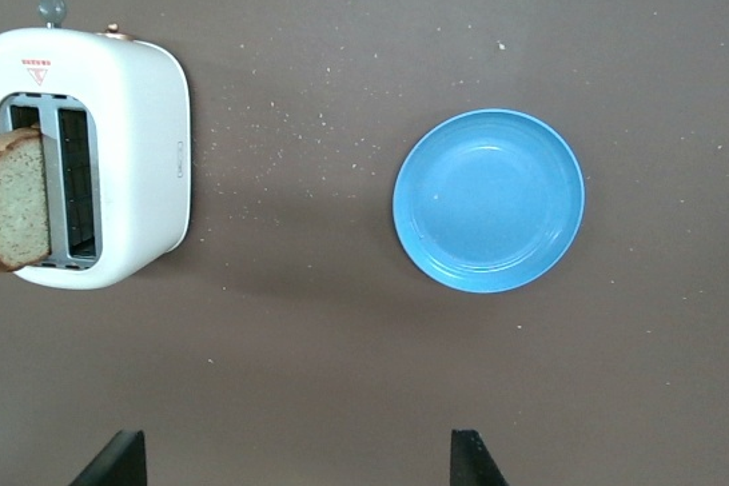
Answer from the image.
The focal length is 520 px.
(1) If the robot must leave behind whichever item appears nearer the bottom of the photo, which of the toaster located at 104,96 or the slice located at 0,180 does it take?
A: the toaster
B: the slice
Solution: A
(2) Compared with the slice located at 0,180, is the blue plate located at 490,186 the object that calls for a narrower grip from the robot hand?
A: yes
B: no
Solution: B
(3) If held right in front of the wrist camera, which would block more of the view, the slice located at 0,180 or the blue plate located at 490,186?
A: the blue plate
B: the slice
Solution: A
